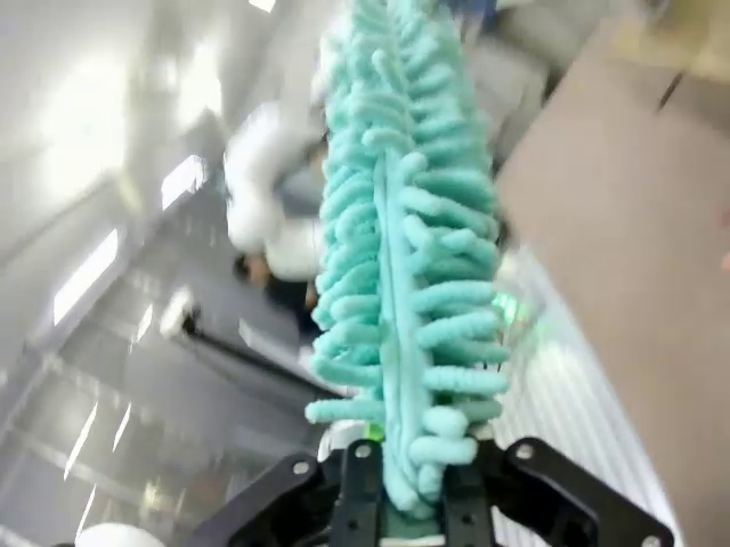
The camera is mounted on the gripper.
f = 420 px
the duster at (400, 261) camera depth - 0.11 m
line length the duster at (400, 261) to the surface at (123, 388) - 3.29 m
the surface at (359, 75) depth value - 0.13 m
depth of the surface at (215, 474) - 2.63 m
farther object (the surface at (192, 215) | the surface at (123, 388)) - the surface at (192, 215)
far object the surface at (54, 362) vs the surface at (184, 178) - the surface at (184, 178)
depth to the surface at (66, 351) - 2.70 m
